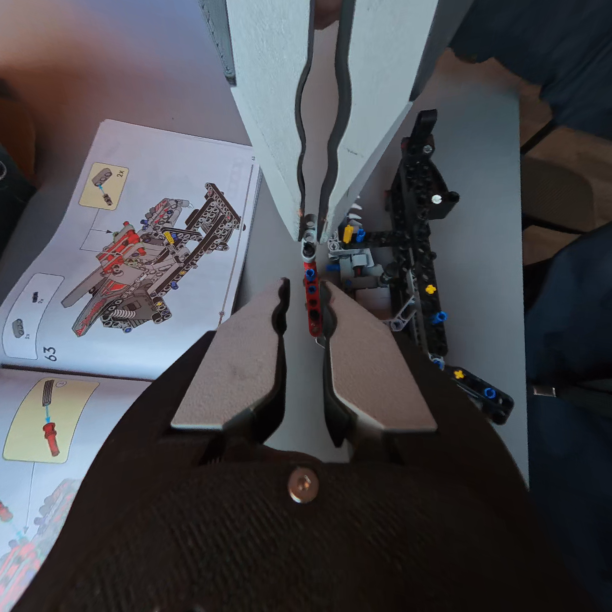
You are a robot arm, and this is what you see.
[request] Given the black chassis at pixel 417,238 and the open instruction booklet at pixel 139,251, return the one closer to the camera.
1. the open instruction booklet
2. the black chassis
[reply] 2. the black chassis
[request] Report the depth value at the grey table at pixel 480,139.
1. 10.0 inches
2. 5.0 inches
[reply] 1. 10.0 inches
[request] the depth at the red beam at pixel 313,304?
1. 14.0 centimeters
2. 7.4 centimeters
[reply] 1. 14.0 centimeters
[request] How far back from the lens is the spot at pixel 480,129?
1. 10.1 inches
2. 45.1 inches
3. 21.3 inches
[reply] 1. 10.1 inches
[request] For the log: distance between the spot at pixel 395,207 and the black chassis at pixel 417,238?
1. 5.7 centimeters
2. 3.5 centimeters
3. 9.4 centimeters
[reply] 2. 3.5 centimeters
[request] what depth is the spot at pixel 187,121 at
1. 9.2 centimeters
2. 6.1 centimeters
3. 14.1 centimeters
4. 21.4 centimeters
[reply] 4. 21.4 centimeters
